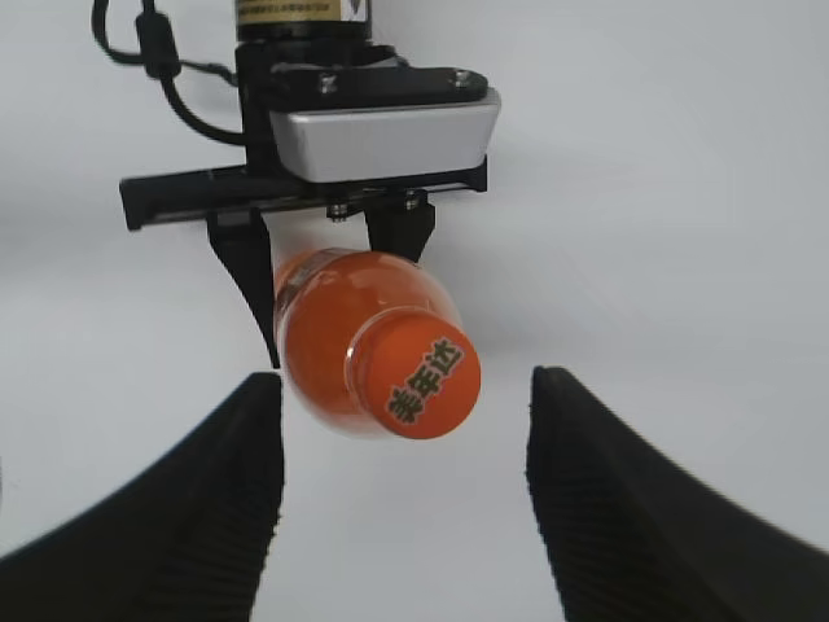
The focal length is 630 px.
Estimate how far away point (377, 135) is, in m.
0.202
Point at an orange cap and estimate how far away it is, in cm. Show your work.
Pixel: (416, 368)
Edges: (368, 329), (465, 417)
Size in the image = √((465 - 368)² + (417 - 329)²) = 131 px
Actual size ≈ 3.2 cm
Distance = focal length × actual size / size in the image = 630 × 3.2 / 131 = 15.4 cm
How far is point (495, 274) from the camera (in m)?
0.406
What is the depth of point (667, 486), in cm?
8.0
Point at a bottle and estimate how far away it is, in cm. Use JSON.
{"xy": [378, 355], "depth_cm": 15.0}
